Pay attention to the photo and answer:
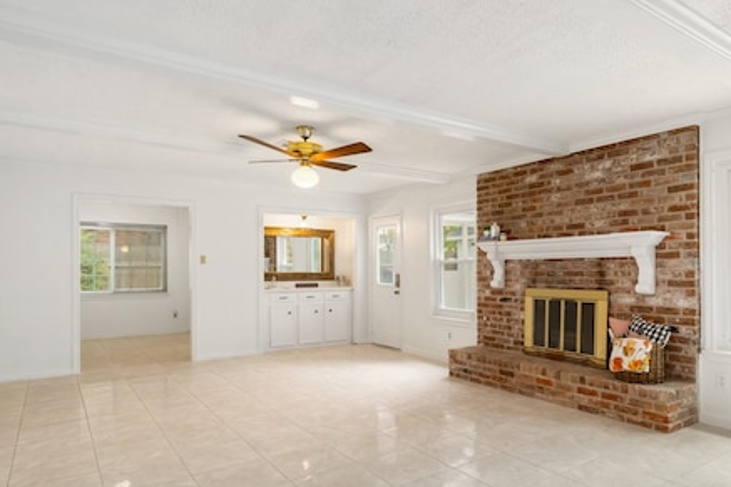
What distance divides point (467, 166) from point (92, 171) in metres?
4.32

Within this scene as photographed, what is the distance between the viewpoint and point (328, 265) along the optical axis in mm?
9033

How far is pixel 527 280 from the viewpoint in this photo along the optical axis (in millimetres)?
5274

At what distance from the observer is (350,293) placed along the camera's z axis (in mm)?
8300

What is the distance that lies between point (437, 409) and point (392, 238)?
3.93 m

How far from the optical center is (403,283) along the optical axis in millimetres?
7390

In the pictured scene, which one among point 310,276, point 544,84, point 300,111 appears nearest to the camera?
point 544,84

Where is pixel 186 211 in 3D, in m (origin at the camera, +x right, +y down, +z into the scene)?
(-3.25, -0.57, 10.01)

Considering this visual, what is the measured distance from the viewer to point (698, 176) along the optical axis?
3.84 metres

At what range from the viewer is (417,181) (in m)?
6.62

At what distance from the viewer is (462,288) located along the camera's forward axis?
21.4 ft

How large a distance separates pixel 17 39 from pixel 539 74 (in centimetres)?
272

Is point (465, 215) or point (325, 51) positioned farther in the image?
point (465, 215)

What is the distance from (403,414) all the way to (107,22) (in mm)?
3267

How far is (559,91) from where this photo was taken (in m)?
3.40

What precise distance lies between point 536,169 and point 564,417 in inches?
98.1

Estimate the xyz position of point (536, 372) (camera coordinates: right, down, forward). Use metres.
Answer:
(1.54, 1.16, 4.55)

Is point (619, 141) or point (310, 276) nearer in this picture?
point (619, 141)

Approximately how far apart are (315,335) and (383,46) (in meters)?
5.72

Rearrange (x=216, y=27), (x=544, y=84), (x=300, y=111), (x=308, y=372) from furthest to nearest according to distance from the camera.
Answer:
1. (x=308, y=372)
2. (x=300, y=111)
3. (x=544, y=84)
4. (x=216, y=27)

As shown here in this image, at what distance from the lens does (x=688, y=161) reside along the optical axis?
389cm

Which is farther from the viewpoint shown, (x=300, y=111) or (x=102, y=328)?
(x=102, y=328)

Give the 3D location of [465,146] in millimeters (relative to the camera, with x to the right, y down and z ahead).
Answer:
(967, -920, 4950)
